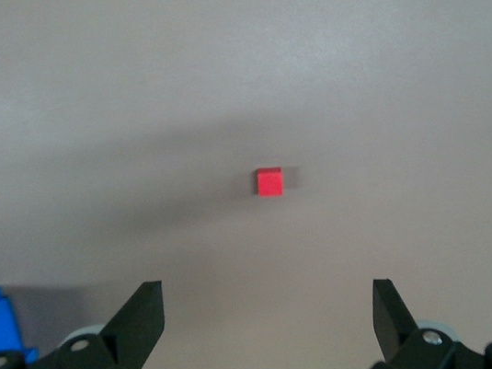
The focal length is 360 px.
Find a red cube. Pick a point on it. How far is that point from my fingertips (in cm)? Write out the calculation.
Where the fingertips would meet: at (268, 285), depth ≈ 16.4 cm
Red cube: at (269, 178), depth ≈ 52.4 cm
Ahead = object depth - fingertip depth = 52.4 - 16.4 = 36.0 cm
Right of the fingertips ≈ -2.2 cm
Down from the fingertips ≈ -2.7 cm
Straight-line distance = √(ahead² + right² + down²) = √(36.0² + (-2.2)² + (-2.7)²) = 36.2 cm
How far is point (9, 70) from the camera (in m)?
0.495
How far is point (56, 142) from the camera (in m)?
0.520
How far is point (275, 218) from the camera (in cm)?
56.8
